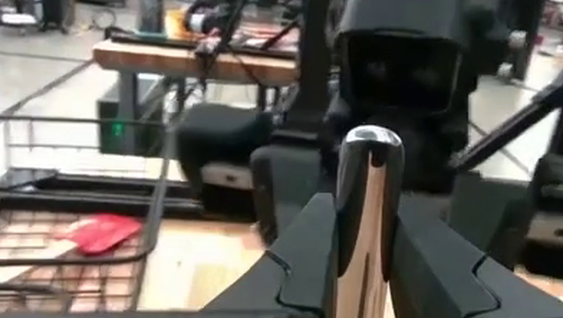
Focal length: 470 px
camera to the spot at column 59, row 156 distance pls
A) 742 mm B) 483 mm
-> A) 742 mm
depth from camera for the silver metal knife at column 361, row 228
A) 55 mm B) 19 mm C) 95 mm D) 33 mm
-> C) 95 mm
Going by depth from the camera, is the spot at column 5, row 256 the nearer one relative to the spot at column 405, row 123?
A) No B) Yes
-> A) No
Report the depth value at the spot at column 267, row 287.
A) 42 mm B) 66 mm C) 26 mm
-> B) 66 mm
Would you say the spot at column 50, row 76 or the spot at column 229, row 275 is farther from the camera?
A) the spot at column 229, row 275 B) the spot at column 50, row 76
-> B) the spot at column 50, row 76
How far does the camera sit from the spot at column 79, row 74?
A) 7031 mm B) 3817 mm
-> B) 3817 mm
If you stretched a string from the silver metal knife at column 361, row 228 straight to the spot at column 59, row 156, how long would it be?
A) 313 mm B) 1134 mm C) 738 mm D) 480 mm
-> C) 738 mm
